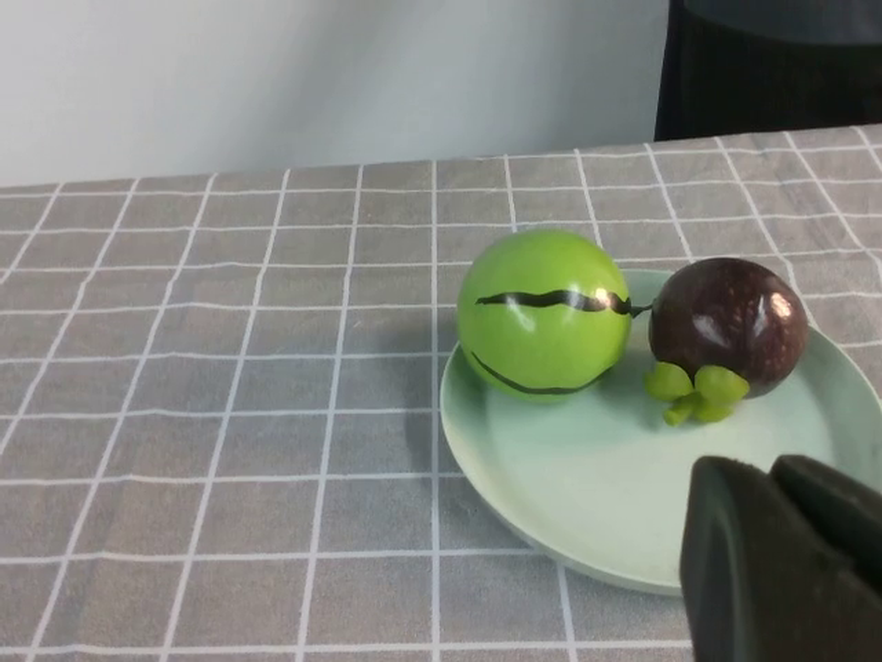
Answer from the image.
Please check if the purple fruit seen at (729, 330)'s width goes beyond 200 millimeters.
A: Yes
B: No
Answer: B
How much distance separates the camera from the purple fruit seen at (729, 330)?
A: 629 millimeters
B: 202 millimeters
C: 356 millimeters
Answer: C
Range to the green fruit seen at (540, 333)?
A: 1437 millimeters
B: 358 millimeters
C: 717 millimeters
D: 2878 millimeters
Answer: B
